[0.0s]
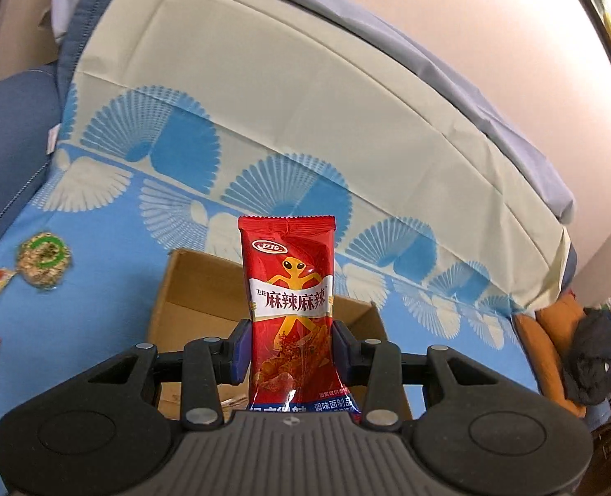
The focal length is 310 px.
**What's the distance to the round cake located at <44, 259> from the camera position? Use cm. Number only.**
29.9

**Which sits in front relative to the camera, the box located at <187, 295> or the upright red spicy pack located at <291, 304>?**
upright red spicy pack

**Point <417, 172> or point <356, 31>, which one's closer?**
point <356, 31>

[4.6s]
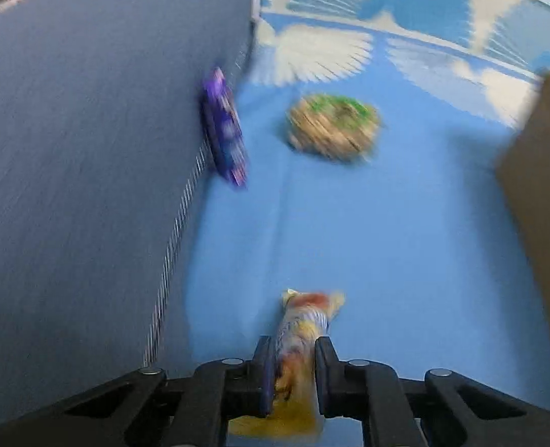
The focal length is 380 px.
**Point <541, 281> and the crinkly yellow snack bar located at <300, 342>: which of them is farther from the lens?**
point <541, 281>

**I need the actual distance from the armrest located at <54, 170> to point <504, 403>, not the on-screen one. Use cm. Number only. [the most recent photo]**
15.3

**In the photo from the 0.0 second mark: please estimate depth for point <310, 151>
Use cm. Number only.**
57.7

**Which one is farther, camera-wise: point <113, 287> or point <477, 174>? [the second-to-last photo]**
point <477, 174>

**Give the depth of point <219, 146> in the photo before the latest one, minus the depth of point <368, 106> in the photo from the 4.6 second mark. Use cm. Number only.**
17.0

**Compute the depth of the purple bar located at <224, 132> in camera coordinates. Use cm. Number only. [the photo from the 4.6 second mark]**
27.7

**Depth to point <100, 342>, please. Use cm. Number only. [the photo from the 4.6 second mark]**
12.6

